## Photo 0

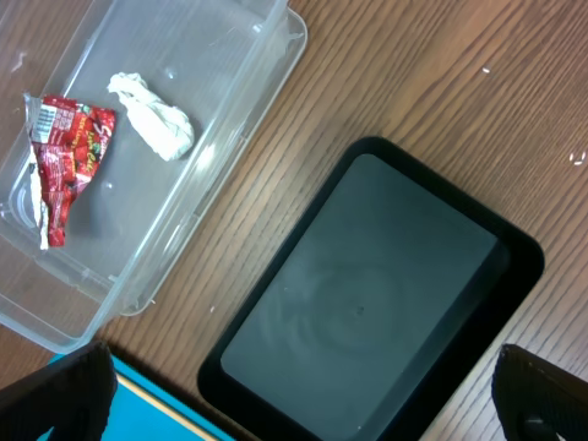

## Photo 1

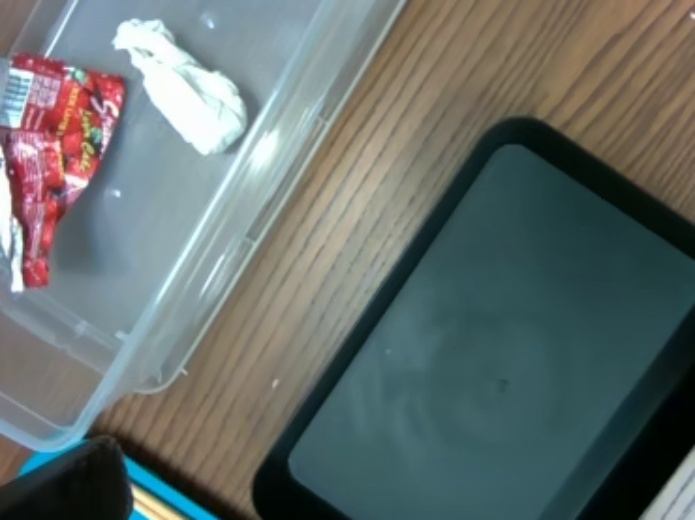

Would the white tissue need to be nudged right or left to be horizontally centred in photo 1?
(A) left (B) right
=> (B)
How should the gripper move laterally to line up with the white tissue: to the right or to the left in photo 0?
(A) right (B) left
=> (B)
